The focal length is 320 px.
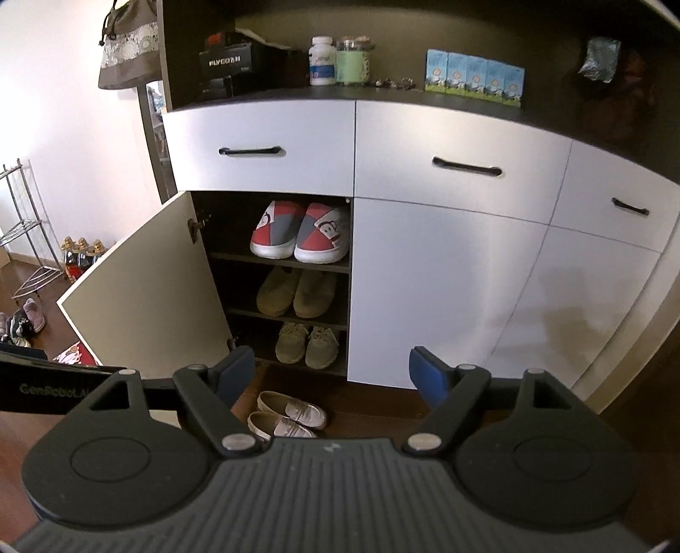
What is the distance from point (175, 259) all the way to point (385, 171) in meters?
0.45

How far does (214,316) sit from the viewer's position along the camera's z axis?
0.78m

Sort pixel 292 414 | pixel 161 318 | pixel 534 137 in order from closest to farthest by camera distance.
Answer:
pixel 534 137, pixel 161 318, pixel 292 414

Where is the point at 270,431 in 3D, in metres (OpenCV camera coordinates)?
(-0.203, 0.447, 0.854)

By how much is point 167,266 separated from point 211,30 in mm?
531

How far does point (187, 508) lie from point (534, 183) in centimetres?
58.3

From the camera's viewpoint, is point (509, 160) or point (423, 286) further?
point (423, 286)

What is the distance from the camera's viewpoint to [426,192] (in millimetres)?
506

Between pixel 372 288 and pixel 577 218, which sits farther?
pixel 372 288

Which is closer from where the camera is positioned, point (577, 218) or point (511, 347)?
point (577, 218)

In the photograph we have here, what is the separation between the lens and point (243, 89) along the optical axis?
539 mm

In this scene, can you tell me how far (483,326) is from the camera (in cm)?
67.5

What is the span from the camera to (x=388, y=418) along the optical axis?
98.7 cm

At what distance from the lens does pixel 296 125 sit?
46.6 centimetres

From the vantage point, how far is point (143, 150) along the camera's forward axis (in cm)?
86.0

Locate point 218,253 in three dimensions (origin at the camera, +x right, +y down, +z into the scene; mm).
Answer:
(-290, -66, 720)

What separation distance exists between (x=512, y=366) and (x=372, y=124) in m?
0.70

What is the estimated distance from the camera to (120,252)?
1.431ft

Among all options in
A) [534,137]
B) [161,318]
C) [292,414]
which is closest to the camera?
[534,137]

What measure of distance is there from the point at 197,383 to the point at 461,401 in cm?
7.1

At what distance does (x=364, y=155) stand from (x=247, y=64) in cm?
32.2

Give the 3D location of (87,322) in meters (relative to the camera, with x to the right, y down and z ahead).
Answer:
(-0.392, 0.064, 0.375)

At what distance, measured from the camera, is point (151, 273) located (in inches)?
20.63
